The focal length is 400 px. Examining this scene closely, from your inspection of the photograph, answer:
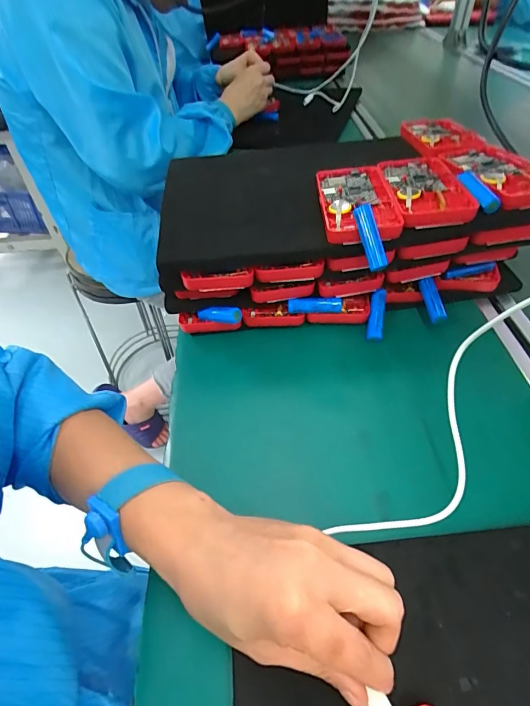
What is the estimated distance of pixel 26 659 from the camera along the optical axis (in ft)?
0.618

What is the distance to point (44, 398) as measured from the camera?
0.279 metres

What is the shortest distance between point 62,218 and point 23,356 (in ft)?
1.863

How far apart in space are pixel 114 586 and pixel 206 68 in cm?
100.8

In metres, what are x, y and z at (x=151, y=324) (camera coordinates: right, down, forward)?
(-0.388, -0.096, 1.355)

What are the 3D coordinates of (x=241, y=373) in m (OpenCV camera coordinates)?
(-0.024, 0.021, 0.405)

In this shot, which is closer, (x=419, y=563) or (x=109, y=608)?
(x=419, y=563)

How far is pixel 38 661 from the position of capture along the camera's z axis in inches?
7.60

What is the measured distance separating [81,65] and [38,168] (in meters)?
0.245

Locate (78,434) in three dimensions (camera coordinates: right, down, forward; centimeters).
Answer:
(-12.7, 5.6, 27.0)

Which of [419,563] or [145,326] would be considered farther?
[145,326]

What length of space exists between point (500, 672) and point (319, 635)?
0.111 meters

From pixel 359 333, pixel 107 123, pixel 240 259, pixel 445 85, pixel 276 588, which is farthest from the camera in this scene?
pixel 445 85

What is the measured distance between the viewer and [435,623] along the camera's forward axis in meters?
0.215

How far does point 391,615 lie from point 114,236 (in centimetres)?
75.8

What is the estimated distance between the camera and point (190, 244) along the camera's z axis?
324 mm

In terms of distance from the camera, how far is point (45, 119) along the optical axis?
641mm

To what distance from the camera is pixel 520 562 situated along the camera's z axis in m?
0.236

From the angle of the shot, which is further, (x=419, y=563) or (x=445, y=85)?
(x=445, y=85)

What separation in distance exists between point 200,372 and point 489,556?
0.280m

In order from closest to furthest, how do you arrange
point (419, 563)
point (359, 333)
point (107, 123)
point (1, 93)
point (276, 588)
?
1. point (276, 588)
2. point (419, 563)
3. point (359, 333)
4. point (107, 123)
5. point (1, 93)

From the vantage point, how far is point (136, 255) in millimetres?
787

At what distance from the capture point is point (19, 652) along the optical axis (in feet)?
0.611
